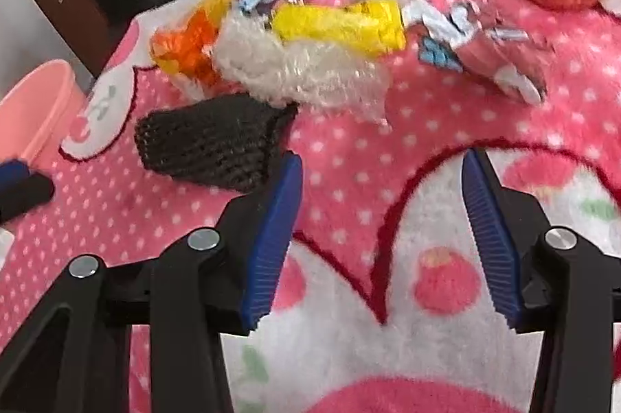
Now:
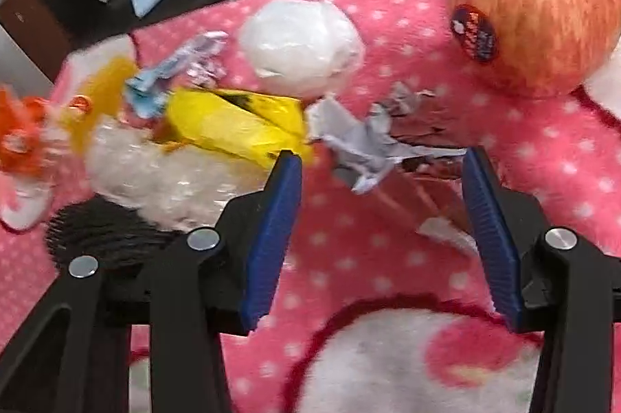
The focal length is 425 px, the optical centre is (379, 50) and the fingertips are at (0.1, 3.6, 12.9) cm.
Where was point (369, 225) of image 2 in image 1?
[446, 96]
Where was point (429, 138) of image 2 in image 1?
[494, 26]
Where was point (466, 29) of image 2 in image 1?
out of view
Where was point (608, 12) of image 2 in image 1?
out of view
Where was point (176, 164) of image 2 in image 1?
[296, 46]
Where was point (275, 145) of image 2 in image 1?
[381, 27]
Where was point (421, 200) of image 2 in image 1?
[496, 53]
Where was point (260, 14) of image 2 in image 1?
out of view
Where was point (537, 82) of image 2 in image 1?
out of view
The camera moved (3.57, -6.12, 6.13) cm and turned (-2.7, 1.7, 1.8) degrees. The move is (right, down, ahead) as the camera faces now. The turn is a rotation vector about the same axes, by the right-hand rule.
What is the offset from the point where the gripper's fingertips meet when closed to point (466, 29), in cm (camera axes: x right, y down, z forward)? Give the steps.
Same point in image 1: out of view, so can't triangulate
Estimated depth ≈ 17.0 cm
Right of the camera = (x − centre x) × depth ÷ focal length = (466 − 379) × 17.0 ÷ 425 = 3.5 cm
Down from the camera = (y − centre y) × depth ÷ focal length = (29 − 50) × 17.0 ÷ 425 = -0.8 cm
From the fingertips = (right, down, depth) − fingertips = (3.5, -0.8, 17.0) − (0.1, 3.6, 12.9) = (3.4, -4.4, 4.1) cm
Between the fingers? no
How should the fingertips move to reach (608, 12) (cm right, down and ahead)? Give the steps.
Same point in image 1: out of view, so can't triangulate
Estimated depth ≈ 15.2 cm
Right of the camera ≈ 9.2 cm
Down from the camera ≈ -1.5 cm
From the fingertips = (right, down, depth) − fingertips = (9.2, -1.5, 15.2) − (0.1, 3.6, 12.9) = (9.1, -5.1, 2.3) cm
Between the fingers? no
